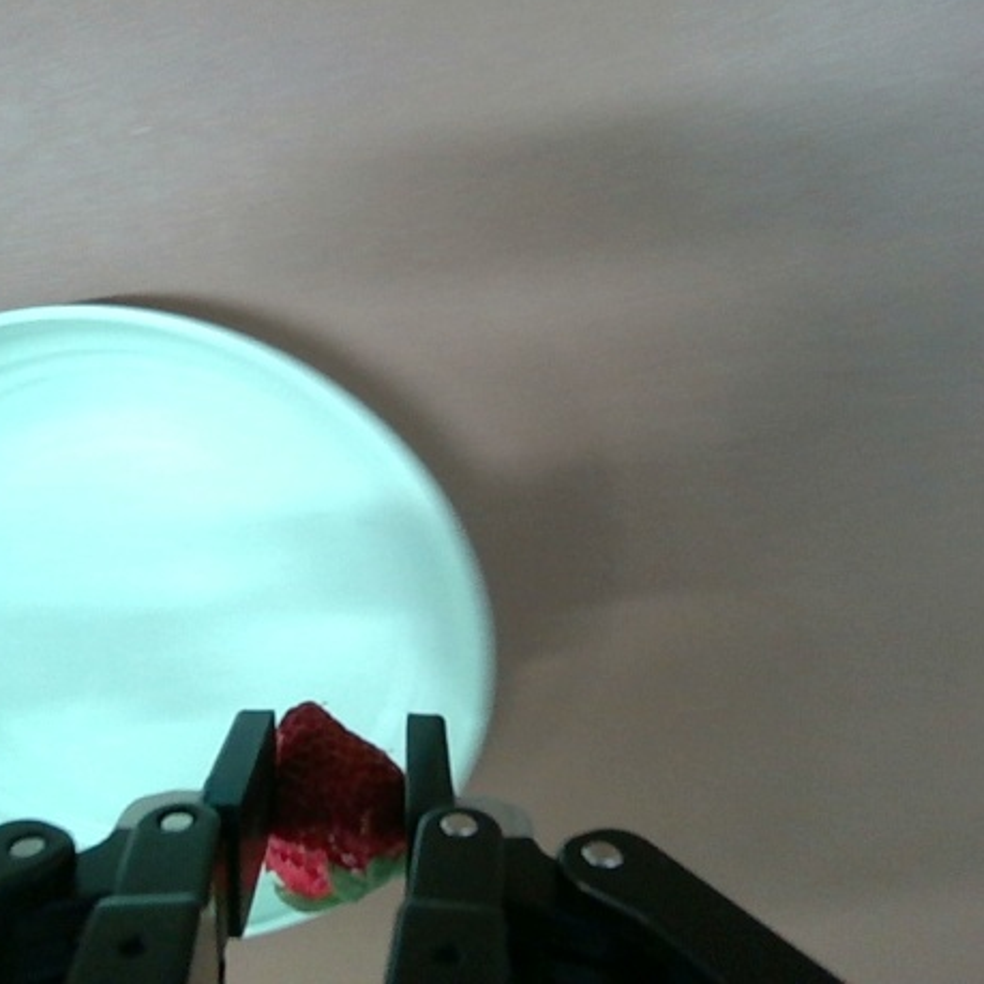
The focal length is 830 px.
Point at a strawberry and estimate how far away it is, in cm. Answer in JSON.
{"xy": [333, 802], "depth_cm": 14.4}
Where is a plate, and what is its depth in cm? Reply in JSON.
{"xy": [20, 577], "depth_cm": 23.7}
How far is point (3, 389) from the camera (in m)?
0.214
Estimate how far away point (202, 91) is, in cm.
19.8
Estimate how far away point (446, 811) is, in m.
0.122
